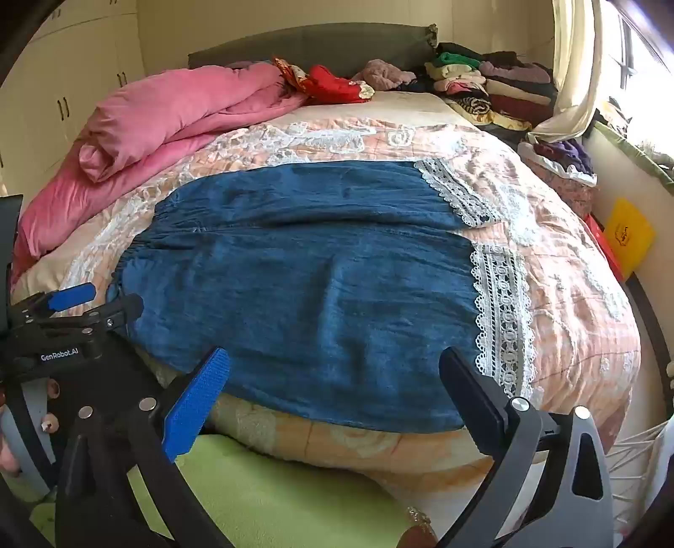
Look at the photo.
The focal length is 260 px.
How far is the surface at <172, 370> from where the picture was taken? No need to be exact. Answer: Close to 9 inches.
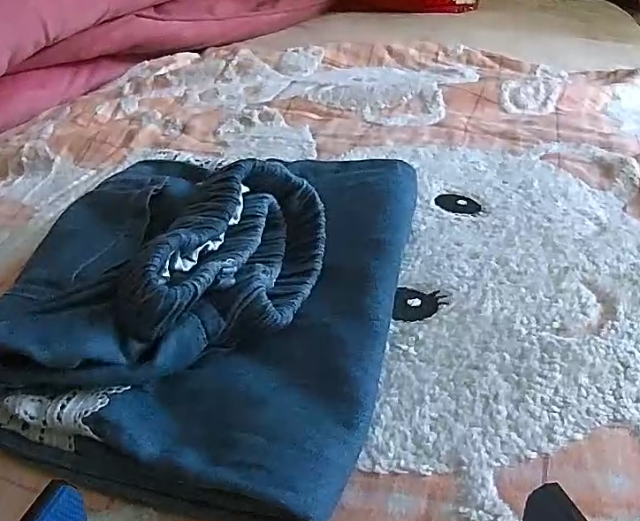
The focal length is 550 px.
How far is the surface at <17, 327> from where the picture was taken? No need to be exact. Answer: Close to 8 inches.
